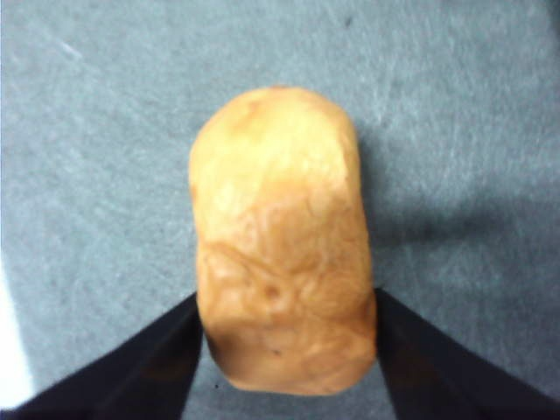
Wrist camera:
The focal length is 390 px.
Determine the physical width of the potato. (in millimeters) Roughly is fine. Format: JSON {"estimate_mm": 44}
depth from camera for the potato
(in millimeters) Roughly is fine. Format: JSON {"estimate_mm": 93}
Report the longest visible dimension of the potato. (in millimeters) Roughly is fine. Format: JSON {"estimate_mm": 81}
